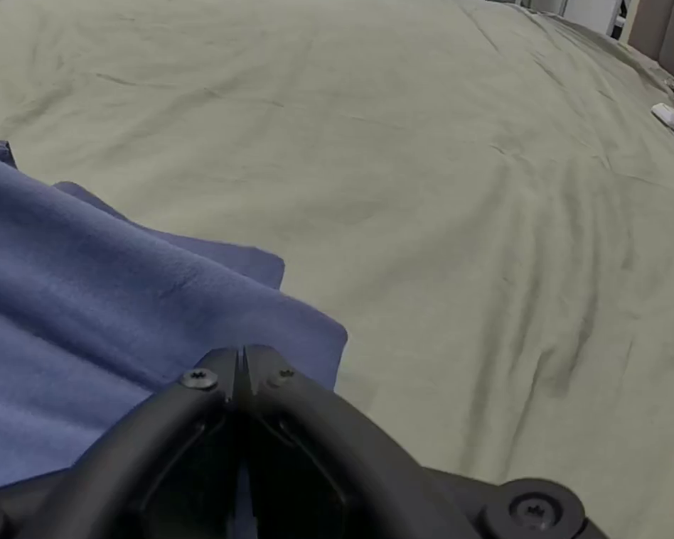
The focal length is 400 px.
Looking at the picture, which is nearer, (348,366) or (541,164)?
(348,366)

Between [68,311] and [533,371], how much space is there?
0.617 feet

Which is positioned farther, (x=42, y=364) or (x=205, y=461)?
(x=42, y=364)

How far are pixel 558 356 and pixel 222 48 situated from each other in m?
0.37

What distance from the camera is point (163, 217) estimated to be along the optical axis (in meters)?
0.18

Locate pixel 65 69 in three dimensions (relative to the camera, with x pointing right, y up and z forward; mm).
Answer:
(-237, 169, 266)

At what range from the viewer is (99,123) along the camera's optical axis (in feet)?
0.73

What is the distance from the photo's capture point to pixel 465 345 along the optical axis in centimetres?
17.3

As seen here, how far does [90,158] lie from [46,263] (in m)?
0.11

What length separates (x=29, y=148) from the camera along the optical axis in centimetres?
19.5

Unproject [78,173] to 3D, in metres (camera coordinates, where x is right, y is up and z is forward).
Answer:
(-0.145, 0.049, 0.190)

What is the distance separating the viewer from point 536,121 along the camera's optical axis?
0.35 meters

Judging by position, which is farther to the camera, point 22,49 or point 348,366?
point 22,49

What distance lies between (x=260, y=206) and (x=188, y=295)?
8.5 cm

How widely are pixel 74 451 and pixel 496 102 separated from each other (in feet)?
1.35

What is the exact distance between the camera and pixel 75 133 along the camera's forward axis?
21.2cm

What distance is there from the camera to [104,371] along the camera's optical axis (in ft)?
0.40

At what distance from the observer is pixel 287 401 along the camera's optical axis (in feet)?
0.26

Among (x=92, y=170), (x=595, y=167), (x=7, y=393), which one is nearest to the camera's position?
(x=7, y=393)

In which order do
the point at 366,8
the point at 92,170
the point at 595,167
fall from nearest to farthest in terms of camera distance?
the point at 92,170
the point at 595,167
the point at 366,8

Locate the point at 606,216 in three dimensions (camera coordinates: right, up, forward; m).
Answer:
(0.202, 0.027, 0.263)

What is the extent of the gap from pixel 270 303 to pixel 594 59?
0.77m

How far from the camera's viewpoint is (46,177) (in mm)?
183
